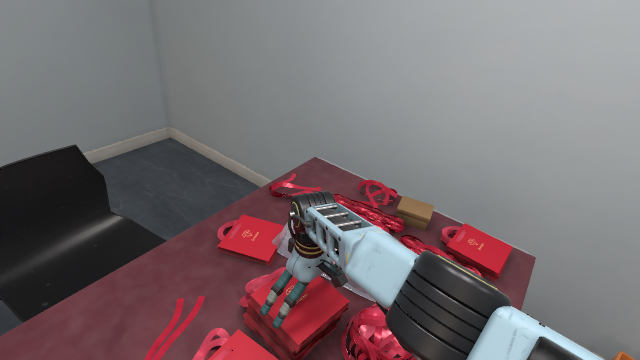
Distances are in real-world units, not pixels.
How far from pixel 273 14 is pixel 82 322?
165.4 cm

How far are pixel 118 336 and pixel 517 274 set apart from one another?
3.397ft

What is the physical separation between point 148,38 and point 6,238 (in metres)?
1.88

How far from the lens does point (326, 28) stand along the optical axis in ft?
5.60

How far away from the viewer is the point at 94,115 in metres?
2.45

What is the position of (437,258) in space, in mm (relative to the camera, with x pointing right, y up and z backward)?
(110, -73, -325)

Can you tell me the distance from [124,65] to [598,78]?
2715mm

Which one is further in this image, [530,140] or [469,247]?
[530,140]

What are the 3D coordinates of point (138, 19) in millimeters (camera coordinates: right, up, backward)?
(-1270, 1123, -2433)

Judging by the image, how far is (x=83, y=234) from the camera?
1326 mm

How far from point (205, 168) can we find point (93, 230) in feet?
4.38

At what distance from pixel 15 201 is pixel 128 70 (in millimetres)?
1667

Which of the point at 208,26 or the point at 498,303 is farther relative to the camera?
the point at 208,26

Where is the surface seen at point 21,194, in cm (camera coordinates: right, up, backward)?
(-99.0, -4.8, -115.3)

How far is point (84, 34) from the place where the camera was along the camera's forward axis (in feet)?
7.25

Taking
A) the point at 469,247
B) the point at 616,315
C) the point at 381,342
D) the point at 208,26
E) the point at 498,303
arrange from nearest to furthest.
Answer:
the point at 498,303, the point at 381,342, the point at 469,247, the point at 616,315, the point at 208,26

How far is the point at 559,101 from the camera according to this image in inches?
49.56

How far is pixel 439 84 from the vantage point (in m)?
1.49

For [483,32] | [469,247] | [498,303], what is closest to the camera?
[498,303]

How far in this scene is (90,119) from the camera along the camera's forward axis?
8.001 feet

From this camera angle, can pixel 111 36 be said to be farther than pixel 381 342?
Yes

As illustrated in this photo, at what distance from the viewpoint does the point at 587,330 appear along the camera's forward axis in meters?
1.52

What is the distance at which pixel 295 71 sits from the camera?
1928 mm
